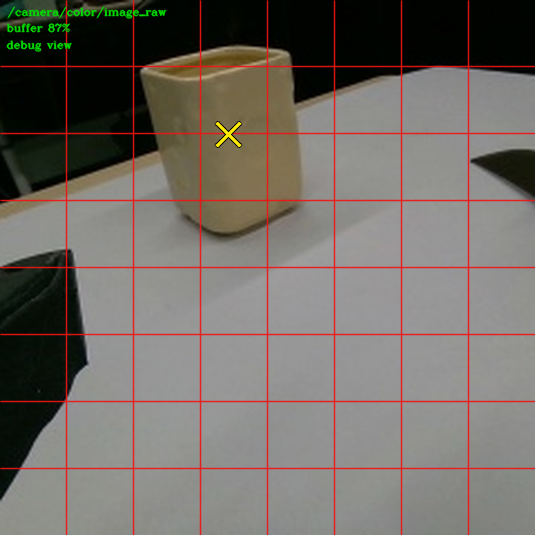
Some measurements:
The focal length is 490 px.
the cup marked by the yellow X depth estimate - 30.2 cm
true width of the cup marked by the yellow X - 9.9 cm
